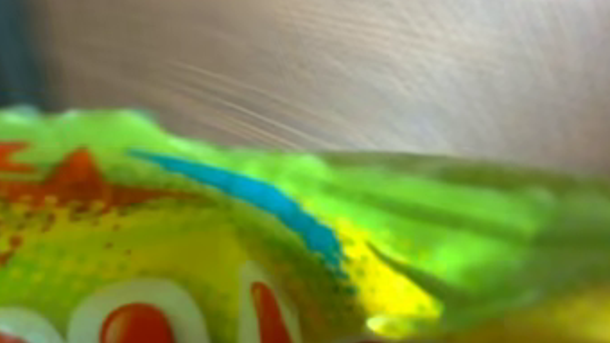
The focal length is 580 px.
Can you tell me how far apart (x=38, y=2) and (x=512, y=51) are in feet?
0.812

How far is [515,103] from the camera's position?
4.49 inches

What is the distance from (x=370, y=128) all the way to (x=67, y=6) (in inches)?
6.99

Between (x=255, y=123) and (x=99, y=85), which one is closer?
(x=255, y=123)

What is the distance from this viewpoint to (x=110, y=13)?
227 mm

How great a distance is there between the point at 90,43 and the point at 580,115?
21.0 cm

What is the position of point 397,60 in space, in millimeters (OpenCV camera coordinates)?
(20, -25, 131)

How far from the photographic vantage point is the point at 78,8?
248mm

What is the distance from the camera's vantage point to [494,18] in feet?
0.363

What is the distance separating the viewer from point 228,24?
0.565 feet

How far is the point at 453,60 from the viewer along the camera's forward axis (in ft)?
0.395

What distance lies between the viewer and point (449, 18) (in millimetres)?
118

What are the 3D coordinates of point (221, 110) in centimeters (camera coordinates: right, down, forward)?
(-2.8, -2.0, 19.3)

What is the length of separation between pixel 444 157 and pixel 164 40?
0.117 meters

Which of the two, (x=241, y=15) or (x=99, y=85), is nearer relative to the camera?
(x=241, y=15)

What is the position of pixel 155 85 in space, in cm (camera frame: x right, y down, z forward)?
(-5.8, -3.3, 22.2)

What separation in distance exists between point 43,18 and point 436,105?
0.229 meters

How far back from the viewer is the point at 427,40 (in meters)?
0.123

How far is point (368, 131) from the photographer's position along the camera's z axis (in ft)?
0.477
